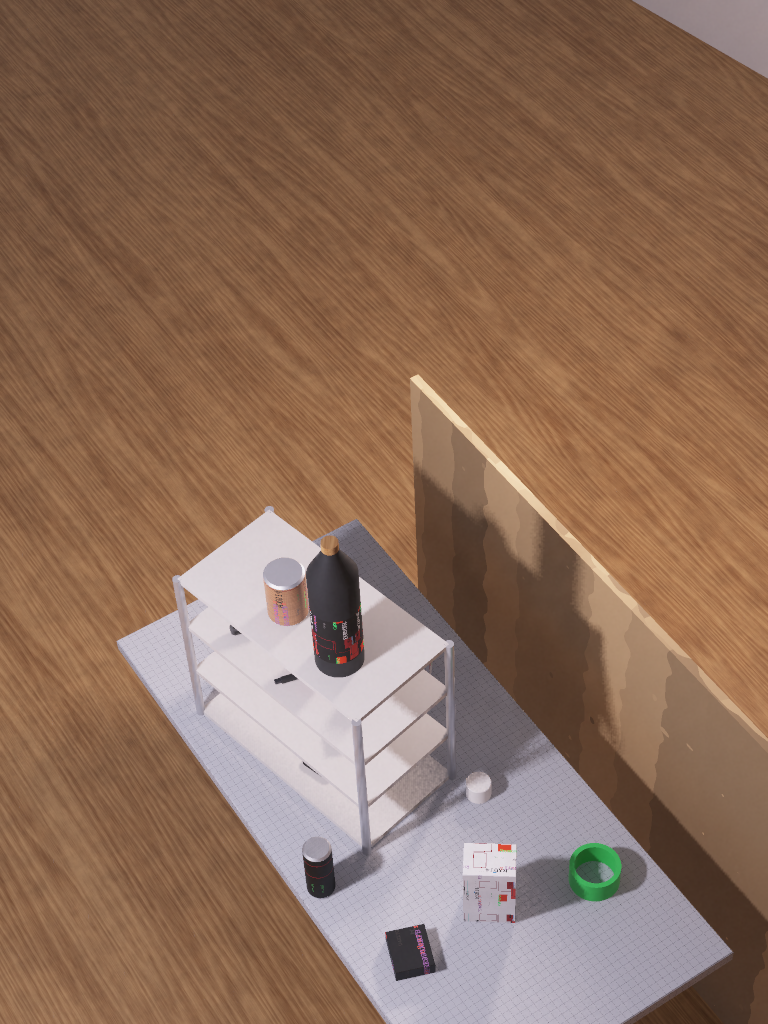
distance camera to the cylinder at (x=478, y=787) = 3.77 m
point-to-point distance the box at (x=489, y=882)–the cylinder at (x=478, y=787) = 0.28 m
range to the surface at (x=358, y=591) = 3.36 m
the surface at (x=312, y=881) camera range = 3.63 m
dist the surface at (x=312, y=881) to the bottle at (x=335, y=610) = 0.58 m
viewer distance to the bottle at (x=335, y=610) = 3.35 m
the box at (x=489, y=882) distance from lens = 3.52 m
